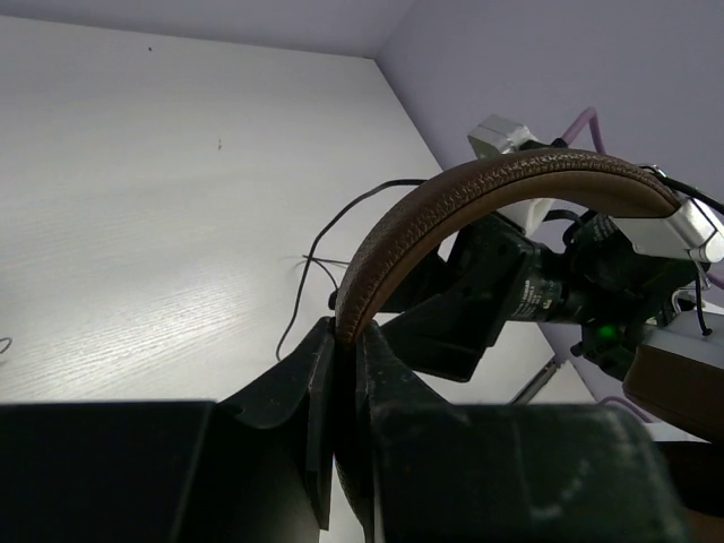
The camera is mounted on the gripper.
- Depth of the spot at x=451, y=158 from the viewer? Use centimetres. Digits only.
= 88.5
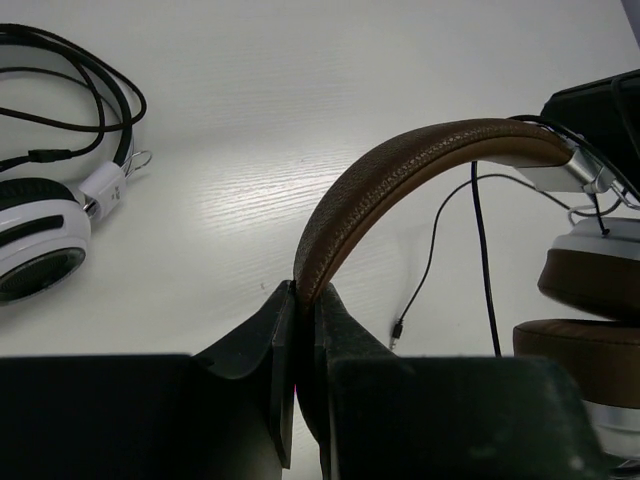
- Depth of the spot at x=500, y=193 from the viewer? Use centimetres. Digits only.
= 46.9
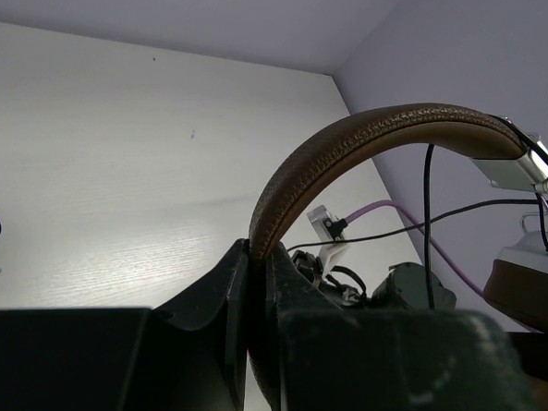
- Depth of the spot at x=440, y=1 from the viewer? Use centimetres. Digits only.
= 72.9
